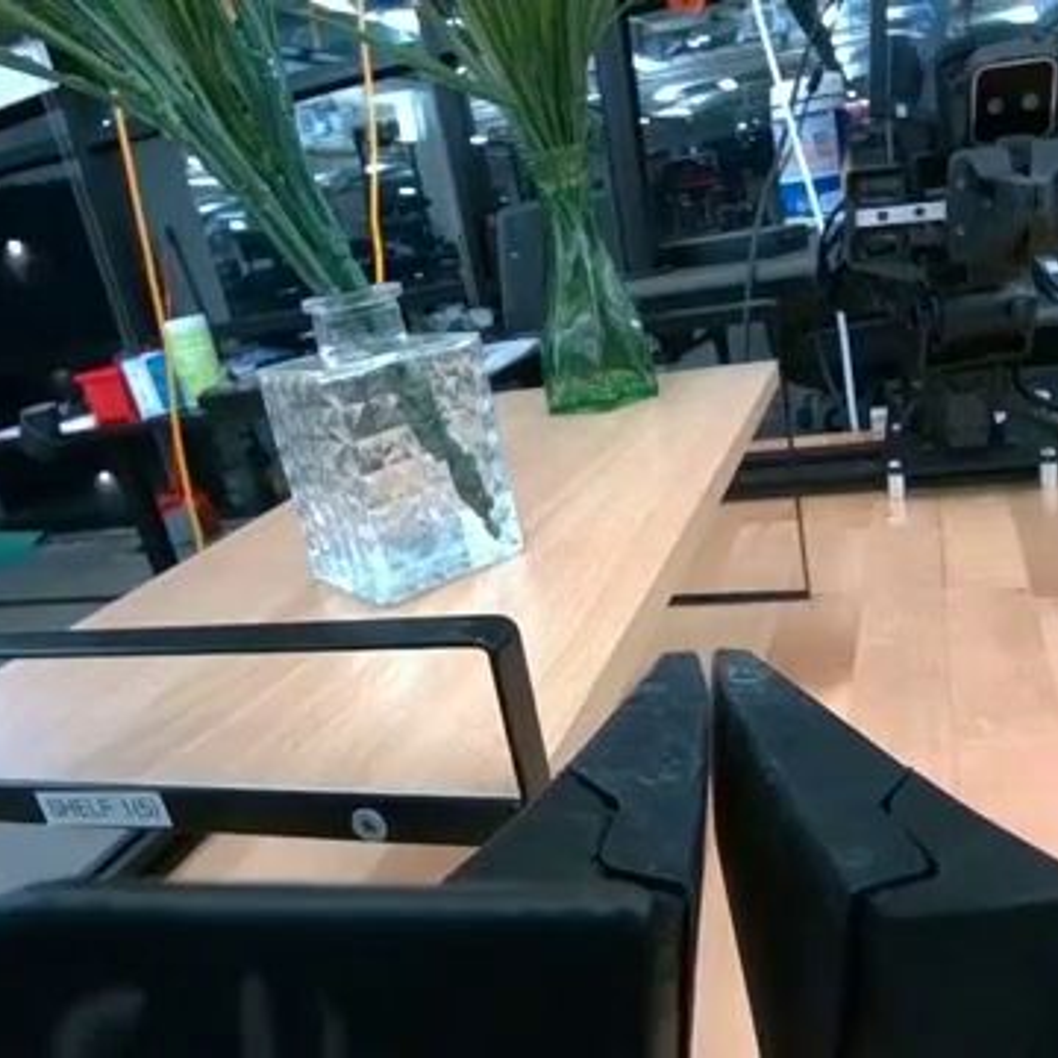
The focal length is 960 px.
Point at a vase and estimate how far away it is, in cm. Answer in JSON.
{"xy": [383, 409], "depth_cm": 26.4}
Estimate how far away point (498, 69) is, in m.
0.44
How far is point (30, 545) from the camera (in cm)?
382.1
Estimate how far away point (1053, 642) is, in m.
0.49
